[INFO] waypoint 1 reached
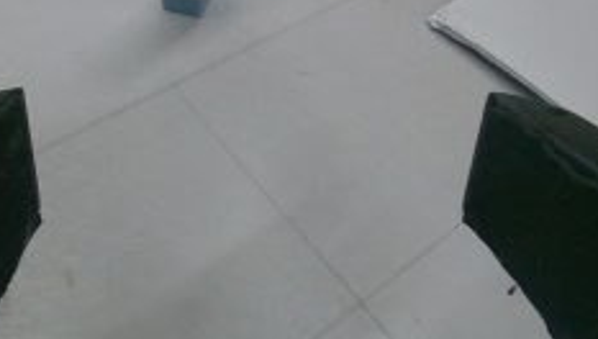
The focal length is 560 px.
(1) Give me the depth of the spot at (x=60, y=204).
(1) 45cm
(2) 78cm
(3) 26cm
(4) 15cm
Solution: (4)
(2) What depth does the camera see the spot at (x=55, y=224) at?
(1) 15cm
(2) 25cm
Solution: (1)
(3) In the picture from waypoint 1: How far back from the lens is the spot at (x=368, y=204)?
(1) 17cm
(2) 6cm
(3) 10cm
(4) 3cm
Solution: (1)
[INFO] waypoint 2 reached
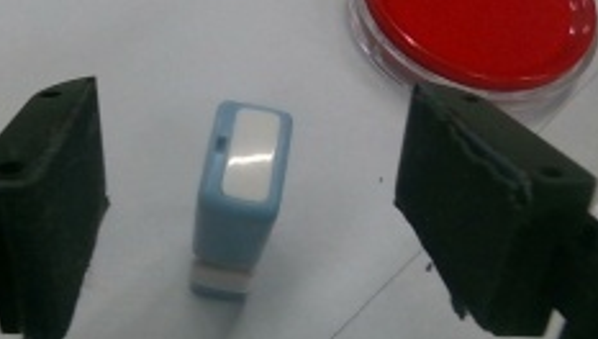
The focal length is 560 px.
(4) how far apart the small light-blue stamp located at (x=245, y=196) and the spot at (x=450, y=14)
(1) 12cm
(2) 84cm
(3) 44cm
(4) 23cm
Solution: (1)
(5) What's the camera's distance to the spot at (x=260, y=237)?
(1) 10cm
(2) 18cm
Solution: (1)
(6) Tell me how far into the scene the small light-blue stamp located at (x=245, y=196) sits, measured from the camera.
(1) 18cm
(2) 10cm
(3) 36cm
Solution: (2)
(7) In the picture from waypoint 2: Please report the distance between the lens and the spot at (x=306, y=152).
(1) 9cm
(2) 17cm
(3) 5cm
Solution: (2)
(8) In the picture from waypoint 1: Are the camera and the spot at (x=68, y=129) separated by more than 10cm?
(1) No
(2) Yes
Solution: (2)
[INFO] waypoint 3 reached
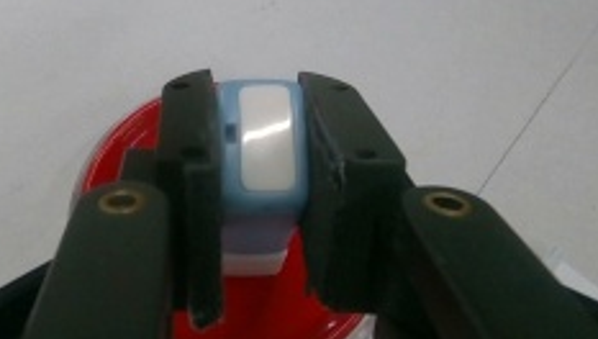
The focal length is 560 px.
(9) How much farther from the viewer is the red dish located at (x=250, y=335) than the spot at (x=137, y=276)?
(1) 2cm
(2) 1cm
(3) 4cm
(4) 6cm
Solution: (4)
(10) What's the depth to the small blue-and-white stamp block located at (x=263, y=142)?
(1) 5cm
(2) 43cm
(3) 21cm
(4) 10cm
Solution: (4)
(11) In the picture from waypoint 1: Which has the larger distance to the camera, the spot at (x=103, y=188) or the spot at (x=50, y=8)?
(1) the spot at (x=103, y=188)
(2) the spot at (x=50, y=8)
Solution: (2)
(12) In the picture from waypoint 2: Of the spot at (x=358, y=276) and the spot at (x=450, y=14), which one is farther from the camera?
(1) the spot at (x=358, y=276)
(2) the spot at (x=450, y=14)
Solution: (2)
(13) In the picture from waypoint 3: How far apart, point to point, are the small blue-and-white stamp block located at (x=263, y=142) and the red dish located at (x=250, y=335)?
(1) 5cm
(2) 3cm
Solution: (1)
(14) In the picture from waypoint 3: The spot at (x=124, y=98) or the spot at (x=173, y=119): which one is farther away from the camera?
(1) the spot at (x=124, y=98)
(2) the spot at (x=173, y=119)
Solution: (1)
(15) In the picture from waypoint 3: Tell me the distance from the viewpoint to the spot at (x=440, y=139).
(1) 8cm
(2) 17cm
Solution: (2)
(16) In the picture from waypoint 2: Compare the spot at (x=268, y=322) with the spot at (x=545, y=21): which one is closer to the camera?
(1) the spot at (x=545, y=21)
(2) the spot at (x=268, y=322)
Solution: (2)
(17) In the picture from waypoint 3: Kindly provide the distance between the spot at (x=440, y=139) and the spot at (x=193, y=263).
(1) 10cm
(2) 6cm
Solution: (1)
